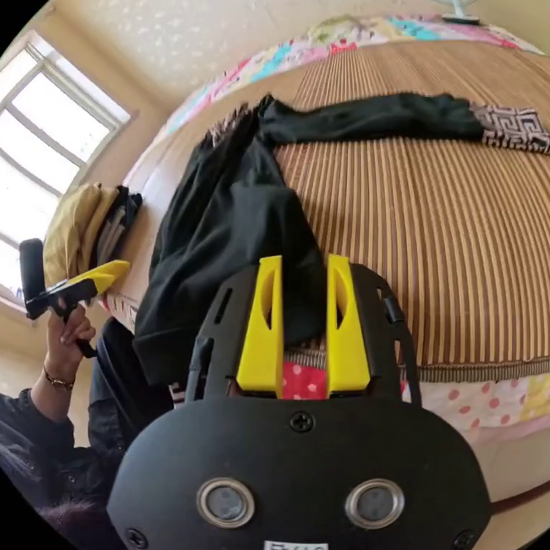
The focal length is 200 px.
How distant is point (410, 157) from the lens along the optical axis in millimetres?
182

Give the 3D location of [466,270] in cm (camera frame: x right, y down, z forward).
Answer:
(15.7, -0.2, 12.2)

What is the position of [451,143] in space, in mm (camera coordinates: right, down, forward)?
(214, -164, 159)

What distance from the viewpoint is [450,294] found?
0.125 meters

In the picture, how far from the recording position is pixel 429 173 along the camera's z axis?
6.48 inches

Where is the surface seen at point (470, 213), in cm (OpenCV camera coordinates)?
(18.2, -5.7, 13.1)

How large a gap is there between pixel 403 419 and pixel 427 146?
28.1cm

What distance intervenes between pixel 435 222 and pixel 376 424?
18.5 centimetres

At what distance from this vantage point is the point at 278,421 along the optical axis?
0.156 feet

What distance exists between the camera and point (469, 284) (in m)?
0.118

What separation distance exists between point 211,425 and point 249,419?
0.036ft

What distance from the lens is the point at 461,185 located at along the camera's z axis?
14.2 centimetres

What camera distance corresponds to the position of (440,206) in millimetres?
149

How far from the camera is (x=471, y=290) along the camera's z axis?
0.115 meters

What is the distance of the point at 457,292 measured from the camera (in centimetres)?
12.2
